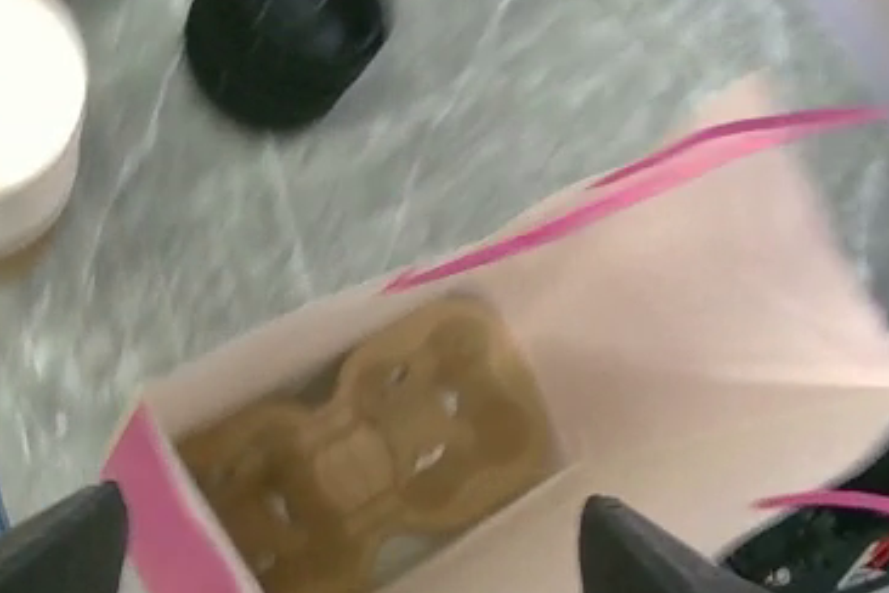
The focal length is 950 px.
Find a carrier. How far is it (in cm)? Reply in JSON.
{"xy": [346, 453], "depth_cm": 45.2}
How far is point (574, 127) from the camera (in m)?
0.595
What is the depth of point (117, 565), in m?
0.146
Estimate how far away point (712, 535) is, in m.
0.281
